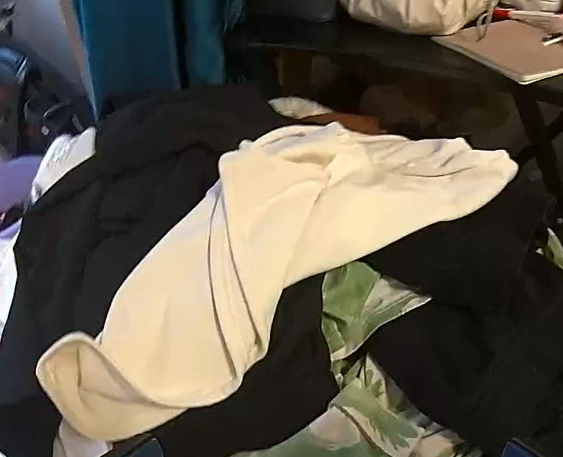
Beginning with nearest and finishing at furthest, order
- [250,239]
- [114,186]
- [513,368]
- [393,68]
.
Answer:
[513,368], [250,239], [114,186], [393,68]

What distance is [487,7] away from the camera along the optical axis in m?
0.728

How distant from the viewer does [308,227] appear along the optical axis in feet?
1.578

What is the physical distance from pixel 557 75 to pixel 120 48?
0.622m

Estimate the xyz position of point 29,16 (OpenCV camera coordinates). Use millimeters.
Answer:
(-819, -708, 1495)

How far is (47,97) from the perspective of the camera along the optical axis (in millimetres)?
1497

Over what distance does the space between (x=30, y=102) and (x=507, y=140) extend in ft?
4.189

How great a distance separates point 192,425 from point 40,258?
27.8 centimetres

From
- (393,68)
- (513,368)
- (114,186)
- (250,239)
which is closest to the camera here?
(513,368)

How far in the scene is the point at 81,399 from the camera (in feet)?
1.475

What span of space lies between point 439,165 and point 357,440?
30.2 cm

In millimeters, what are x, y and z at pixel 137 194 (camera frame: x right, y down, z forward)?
(-152, -38, 552)

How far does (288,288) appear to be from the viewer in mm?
467

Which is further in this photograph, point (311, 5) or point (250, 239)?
point (311, 5)

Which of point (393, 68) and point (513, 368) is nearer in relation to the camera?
point (513, 368)

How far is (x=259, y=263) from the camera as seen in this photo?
460mm

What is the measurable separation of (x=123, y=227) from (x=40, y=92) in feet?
4.008

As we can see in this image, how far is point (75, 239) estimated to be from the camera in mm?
556

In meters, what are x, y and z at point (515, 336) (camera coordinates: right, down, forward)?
(0.200, 0.089, 0.417)

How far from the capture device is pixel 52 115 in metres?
1.324

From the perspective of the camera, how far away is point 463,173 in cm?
52.6

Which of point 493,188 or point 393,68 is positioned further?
point 393,68

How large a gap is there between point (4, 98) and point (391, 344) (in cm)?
164.8
